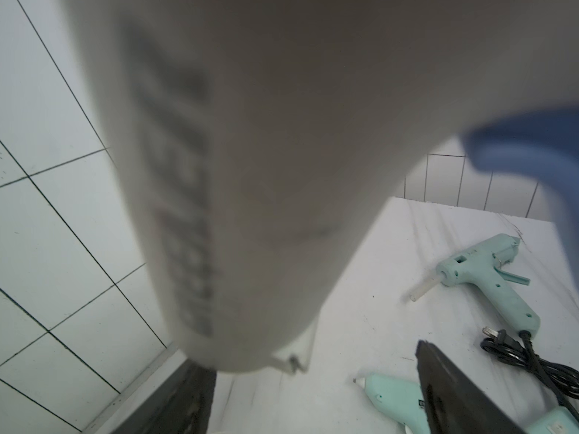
**Question:** how far the mint glue gun located at column 394, row 394 from gripper fingers
A. 0.537 m B. 0.265 m
**Answer:** B

